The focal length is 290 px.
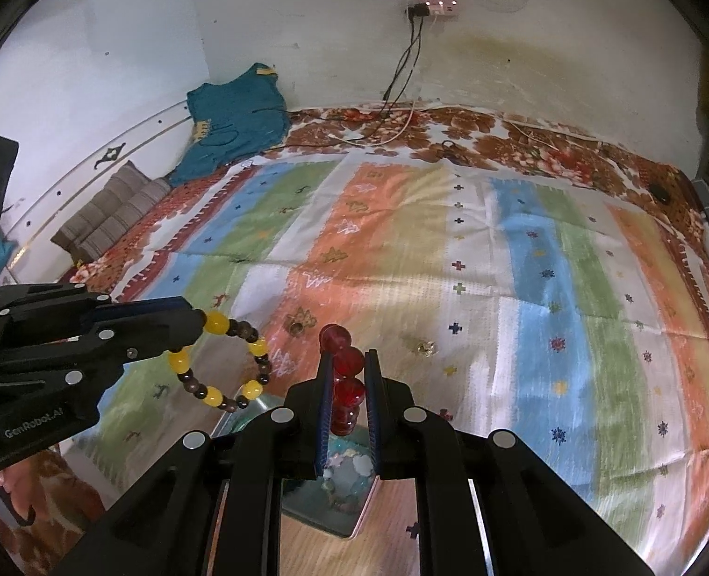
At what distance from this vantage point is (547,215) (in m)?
0.468

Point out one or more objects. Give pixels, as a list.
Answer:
- small shiny tray [354, 524]
- red bead bracelet [347, 391]

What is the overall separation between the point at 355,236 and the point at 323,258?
0.068 metres

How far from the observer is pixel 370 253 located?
433mm

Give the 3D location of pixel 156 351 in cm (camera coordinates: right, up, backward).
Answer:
(-8.2, -2.6, -9.7)

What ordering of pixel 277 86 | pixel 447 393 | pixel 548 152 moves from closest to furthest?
1. pixel 447 393
2. pixel 548 152
3. pixel 277 86

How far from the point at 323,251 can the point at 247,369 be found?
223 millimetres

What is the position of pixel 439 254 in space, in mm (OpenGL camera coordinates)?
(126, 50, -413)

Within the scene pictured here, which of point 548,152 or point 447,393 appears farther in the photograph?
point 548,152

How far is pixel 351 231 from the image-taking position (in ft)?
1.562

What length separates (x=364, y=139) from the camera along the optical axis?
2.499 ft

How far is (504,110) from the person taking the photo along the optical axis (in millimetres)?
734

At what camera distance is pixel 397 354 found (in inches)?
12.44

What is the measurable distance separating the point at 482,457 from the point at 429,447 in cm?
1.6

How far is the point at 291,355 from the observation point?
32.5cm

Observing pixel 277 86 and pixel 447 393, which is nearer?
pixel 447 393

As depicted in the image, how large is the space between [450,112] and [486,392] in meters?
0.869

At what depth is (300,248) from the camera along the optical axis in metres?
0.461
